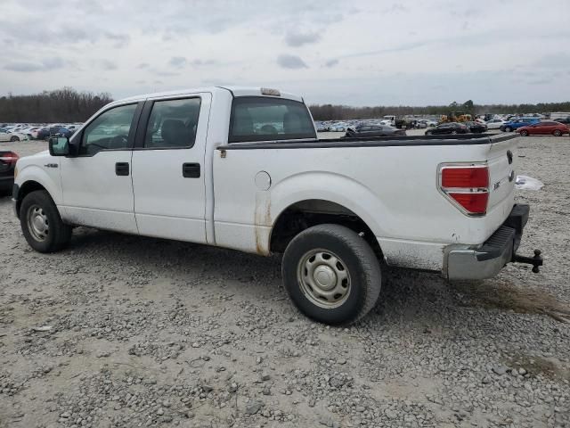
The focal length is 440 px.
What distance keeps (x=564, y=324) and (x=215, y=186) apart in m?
3.17

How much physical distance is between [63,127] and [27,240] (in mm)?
48961

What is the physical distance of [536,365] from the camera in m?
3.06

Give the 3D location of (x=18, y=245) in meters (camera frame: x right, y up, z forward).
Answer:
(-3.70, -0.44, 6.16)

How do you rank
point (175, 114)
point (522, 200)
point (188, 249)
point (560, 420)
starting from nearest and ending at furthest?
point (560, 420)
point (175, 114)
point (188, 249)
point (522, 200)

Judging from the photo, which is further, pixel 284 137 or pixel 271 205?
pixel 284 137

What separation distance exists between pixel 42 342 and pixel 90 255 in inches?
90.0

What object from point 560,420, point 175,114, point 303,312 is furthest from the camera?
point 175,114

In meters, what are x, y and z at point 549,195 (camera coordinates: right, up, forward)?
(5.60, 0.39, 9.38)

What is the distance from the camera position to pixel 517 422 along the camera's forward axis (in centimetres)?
251

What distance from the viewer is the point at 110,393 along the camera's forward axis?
9.23ft

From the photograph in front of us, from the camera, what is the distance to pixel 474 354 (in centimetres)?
322

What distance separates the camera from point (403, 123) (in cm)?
6262

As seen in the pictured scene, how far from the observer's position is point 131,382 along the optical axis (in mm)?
2922

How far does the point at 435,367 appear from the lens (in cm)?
307

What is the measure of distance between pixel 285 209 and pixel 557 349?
2.29 meters

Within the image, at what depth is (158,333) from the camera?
361 cm

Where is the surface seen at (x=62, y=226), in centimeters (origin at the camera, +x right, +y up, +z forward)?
(-278, -15, 555)

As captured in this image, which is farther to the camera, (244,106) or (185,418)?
(244,106)

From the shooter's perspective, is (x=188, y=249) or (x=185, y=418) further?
(x=188, y=249)

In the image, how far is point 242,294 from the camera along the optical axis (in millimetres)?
4383

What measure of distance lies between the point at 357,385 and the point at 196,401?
1.03 meters

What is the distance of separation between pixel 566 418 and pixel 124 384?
2.68 m
